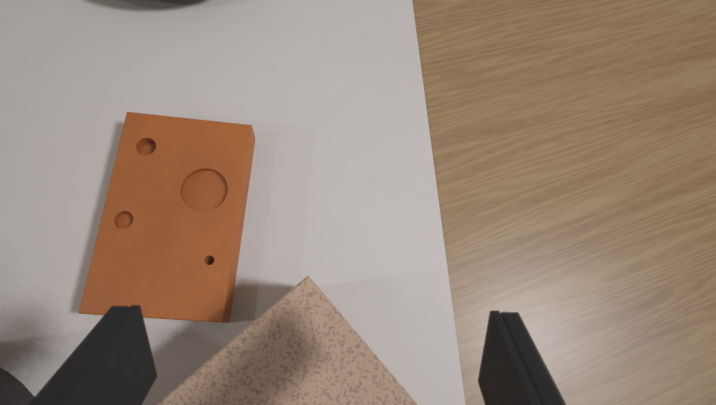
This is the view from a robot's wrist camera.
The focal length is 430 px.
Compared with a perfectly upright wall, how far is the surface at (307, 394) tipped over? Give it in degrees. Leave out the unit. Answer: 90
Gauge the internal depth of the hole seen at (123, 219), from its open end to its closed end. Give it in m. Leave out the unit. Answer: 0.005
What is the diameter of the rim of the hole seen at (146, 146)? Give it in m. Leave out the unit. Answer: 0.010
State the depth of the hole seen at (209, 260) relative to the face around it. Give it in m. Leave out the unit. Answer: 0.008
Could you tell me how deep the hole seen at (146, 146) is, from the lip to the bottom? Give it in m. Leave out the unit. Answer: 0.007
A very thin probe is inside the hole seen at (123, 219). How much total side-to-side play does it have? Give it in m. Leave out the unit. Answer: 0.009
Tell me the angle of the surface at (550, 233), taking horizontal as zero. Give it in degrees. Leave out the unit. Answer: 0
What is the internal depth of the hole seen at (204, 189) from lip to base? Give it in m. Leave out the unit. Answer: 0.004
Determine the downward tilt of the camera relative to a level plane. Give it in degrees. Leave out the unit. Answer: 73
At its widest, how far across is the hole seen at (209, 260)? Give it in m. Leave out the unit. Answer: 0.005
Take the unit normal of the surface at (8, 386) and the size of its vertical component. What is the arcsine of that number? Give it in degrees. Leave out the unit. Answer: 1
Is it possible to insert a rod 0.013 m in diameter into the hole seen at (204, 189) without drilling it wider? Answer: Yes.
